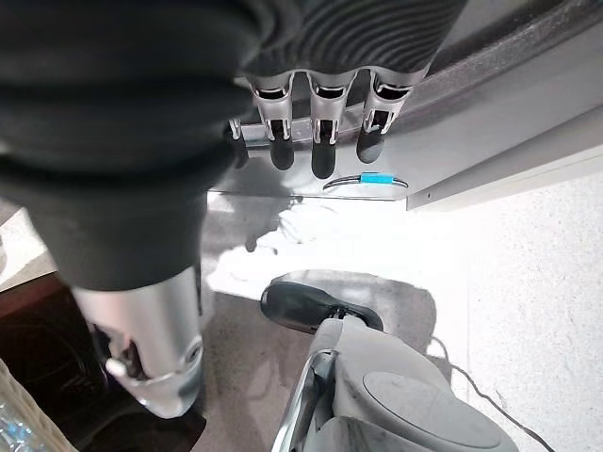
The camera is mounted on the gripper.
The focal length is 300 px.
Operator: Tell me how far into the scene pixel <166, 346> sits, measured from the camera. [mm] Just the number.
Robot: 99
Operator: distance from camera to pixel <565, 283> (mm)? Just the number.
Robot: 476
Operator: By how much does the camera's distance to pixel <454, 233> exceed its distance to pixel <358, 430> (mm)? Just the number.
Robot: 396
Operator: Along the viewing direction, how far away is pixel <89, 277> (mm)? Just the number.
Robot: 69
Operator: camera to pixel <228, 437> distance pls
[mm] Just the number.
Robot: 509
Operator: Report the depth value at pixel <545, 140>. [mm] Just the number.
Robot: 222
